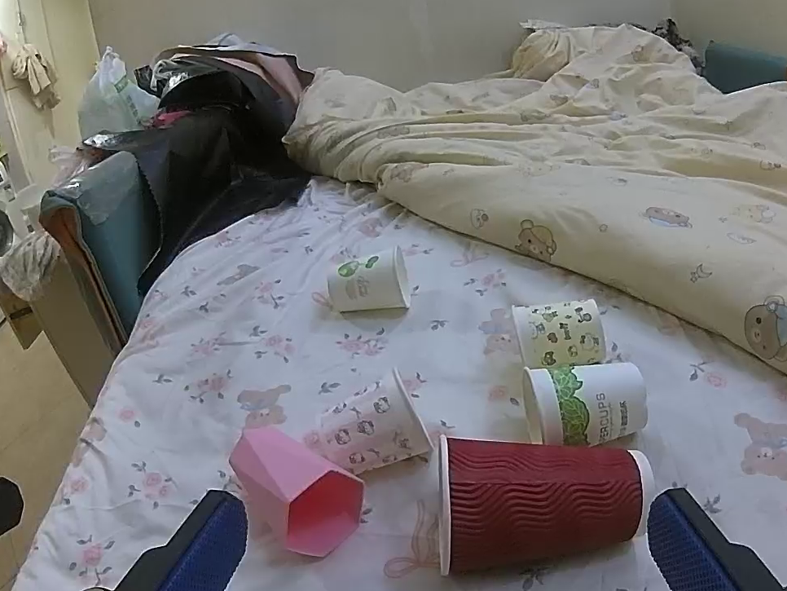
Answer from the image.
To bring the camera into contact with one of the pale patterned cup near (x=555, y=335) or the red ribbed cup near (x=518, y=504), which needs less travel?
The red ribbed cup.

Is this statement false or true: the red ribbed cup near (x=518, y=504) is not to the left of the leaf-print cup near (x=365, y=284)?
True.

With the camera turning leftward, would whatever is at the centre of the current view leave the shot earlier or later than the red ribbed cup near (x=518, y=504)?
Later.

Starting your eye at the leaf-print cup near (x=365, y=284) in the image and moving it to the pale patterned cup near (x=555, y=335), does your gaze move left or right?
Right.

